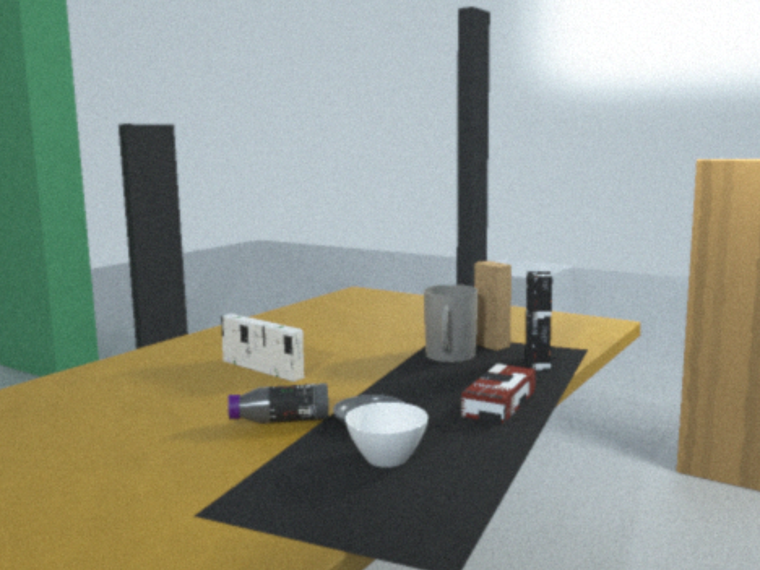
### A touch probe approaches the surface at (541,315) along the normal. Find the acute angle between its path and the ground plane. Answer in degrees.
0°.

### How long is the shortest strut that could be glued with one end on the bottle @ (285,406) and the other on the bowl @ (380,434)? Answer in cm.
7.7 centimetres.

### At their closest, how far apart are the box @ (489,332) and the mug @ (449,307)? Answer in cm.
2.8 centimetres.

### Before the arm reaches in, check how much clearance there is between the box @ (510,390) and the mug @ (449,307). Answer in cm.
10.9 centimetres.

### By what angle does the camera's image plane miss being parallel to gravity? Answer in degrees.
11°.

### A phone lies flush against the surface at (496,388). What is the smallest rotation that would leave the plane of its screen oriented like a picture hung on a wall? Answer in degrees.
89°.

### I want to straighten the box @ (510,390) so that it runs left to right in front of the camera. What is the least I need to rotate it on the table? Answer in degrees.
61°.

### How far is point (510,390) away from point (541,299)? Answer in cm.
20.7 centimetres.

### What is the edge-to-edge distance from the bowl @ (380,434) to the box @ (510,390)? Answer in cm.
10.5 centimetres.

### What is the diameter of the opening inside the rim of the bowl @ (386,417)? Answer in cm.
8.5 centimetres.

